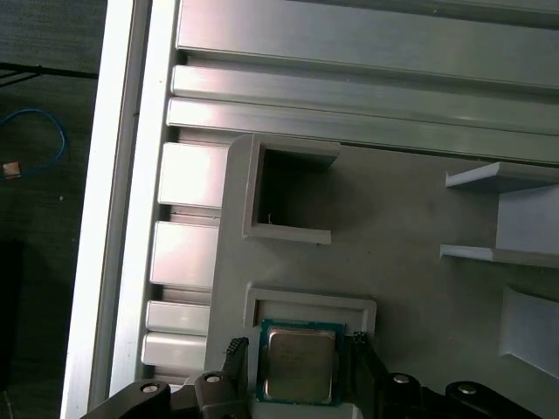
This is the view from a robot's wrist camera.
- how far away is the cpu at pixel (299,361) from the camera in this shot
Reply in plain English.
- Measured from the camera, the cpu at pixel (299,361) is 15.2 cm away.
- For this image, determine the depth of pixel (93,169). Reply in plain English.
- Pixel (93,169) has a depth from the camera of 17.3 cm.
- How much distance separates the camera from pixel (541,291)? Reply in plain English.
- From the viewpoint of this photo, pixel (541,291) is 16.9 cm away.
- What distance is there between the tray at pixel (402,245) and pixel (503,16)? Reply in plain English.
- Taking depth into account, the tray at pixel (402,245) and pixel (503,16) are 13.4 cm apart.
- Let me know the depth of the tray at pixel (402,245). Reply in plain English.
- In this image, the depth of the tray at pixel (402,245) is roughly 16.8 cm.
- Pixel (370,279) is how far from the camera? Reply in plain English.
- The camera sees pixel (370,279) at a depth of 16.7 cm.
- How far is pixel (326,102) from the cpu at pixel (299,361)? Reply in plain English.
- The straight-line distance between pixel (326,102) and the cpu at pixel (299,361) is 12.6 cm.
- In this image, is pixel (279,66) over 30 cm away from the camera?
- no
